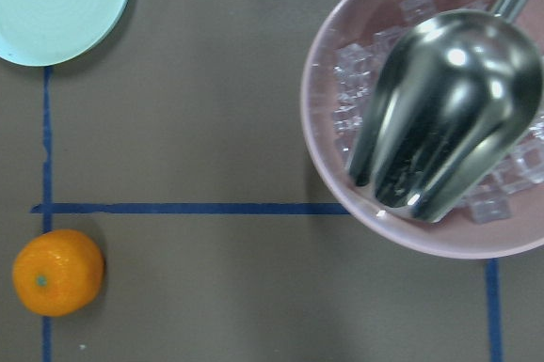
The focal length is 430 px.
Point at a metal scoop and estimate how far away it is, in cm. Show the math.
Pixel: (455, 100)
Endpoints: (421, 22), (526, 127)
Apparent span = √((526 − 421)² + (127 − 22)²) = 148 px
Real span ≈ 9.5 cm
Depth = focal length × real span / apparent span = 430 × 9.5 / 148 = 27.6 cm
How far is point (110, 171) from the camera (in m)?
0.428
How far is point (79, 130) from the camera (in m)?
0.436
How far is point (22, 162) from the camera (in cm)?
44.5
